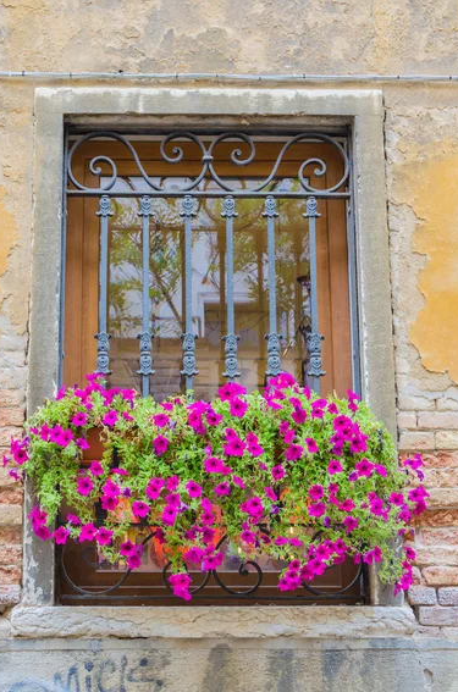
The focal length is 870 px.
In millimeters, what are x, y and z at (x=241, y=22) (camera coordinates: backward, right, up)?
(-3786, 53, 1413)

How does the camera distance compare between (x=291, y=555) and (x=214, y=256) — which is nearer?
(x=291, y=555)

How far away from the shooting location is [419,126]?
12.3ft

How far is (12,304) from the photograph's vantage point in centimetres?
356

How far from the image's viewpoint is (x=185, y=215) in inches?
147

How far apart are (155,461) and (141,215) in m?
1.12

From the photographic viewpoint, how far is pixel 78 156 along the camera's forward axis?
152 inches

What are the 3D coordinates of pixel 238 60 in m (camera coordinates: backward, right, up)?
(-3.76, 0.04, 1.24)

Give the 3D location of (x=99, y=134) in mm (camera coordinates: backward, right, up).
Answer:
(-3771, -563, 919)

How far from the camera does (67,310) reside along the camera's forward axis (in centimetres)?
374

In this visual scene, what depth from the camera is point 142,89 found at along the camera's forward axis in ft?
12.2

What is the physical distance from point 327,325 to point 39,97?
1.57 meters

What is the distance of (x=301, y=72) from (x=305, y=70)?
3 cm

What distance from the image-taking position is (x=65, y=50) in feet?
12.3

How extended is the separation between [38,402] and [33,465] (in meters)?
0.29

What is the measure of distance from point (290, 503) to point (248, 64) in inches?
74.5

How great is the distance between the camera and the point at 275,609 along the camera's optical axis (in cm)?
336

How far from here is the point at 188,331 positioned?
368 cm

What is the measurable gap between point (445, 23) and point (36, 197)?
194 centimetres

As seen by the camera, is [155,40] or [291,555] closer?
[291,555]
